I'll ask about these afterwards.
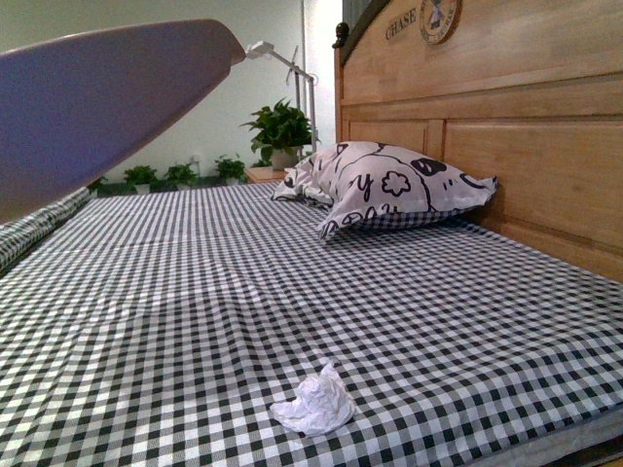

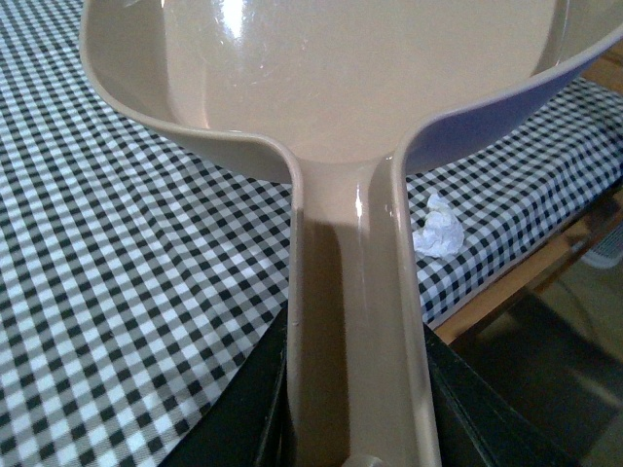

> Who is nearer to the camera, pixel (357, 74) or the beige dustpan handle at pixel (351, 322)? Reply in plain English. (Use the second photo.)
Of the two, pixel (357, 74) and the beige dustpan handle at pixel (351, 322), the one nearest the camera is the beige dustpan handle at pixel (351, 322).
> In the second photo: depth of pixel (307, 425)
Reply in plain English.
Pixel (307, 425) lies at roughly 7.6 centimetres from the camera.
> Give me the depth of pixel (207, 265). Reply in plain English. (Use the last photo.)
Measured from the camera, pixel (207, 265) is 37.7 centimetres away.
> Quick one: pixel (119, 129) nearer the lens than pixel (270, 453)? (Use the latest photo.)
No
